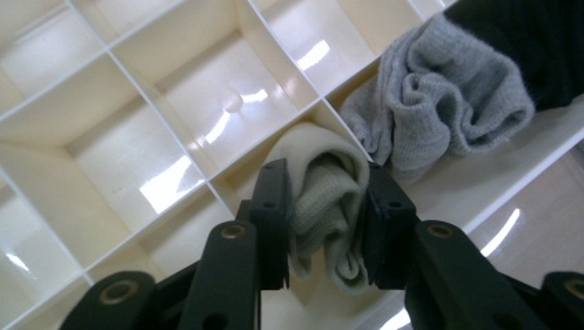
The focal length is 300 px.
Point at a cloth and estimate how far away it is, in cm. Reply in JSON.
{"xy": [453, 105], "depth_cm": 10.7}
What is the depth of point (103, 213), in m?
0.148
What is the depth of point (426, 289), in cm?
6.6
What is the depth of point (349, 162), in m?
0.091
